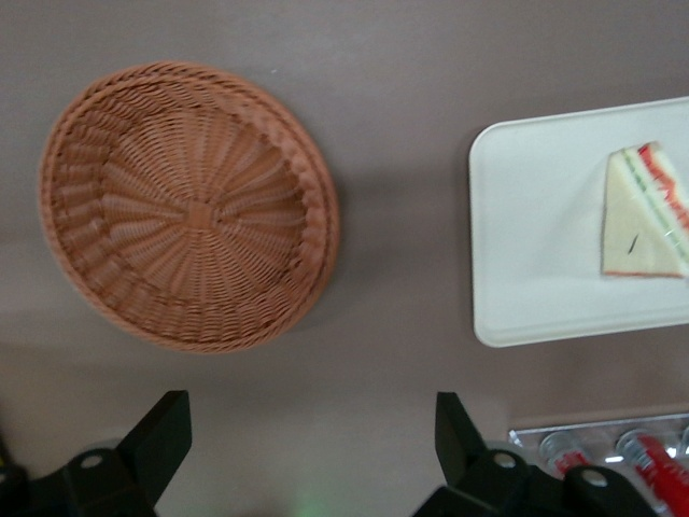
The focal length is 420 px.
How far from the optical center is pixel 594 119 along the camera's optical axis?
428 millimetres

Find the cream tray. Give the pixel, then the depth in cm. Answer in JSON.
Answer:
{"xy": [505, 237], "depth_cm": 47.3}

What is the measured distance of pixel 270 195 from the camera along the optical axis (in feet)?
1.45

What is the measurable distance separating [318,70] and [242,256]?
0.21 meters

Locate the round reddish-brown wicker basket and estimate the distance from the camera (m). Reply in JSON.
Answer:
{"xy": [190, 206], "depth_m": 0.447}

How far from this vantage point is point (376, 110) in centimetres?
42.4

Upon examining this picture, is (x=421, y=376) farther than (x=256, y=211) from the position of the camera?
Yes

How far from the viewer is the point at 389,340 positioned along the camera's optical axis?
52.1cm

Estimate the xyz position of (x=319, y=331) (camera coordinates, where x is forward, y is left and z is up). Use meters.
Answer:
(0.514, 0.035, -0.082)

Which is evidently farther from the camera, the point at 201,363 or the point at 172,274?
the point at 201,363

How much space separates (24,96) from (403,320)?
46.6cm

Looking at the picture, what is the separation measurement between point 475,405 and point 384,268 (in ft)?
0.78

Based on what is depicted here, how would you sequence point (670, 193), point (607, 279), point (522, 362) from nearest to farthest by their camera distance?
point (670, 193) → point (607, 279) → point (522, 362)

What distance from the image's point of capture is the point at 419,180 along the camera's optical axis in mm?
450

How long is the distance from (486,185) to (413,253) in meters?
0.11

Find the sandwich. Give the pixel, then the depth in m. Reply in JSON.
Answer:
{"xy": [640, 214], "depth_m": 0.439}

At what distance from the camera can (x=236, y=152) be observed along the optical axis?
1.393 feet

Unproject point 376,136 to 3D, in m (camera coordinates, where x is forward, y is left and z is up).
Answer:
(0.433, -0.030, 0.133)

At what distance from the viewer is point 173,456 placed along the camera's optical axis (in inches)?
5.28

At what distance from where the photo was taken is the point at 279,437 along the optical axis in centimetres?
57.4
